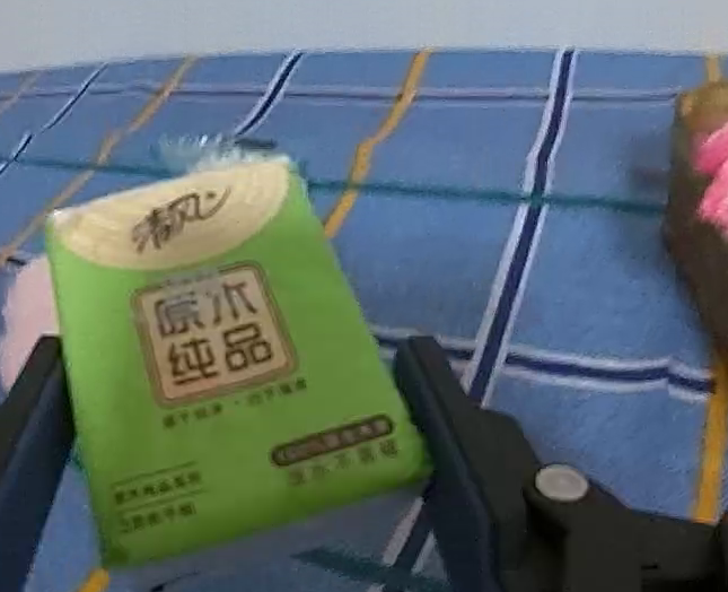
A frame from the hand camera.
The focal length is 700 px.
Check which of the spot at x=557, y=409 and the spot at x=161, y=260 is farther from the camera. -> The spot at x=557, y=409.
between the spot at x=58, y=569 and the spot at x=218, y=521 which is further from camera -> The spot at x=58, y=569.
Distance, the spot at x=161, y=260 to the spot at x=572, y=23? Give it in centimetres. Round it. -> 28 centimeters.
